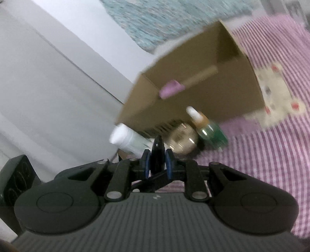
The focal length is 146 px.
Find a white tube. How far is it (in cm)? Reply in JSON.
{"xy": [125, 140], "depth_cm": 28.4}
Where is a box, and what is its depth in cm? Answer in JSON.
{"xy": [193, 96], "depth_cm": 21.4}
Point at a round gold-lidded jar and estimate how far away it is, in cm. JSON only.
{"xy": [183, 139], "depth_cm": 25.1}
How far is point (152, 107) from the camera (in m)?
0.243
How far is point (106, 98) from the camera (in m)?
1.246
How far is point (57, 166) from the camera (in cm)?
86.1
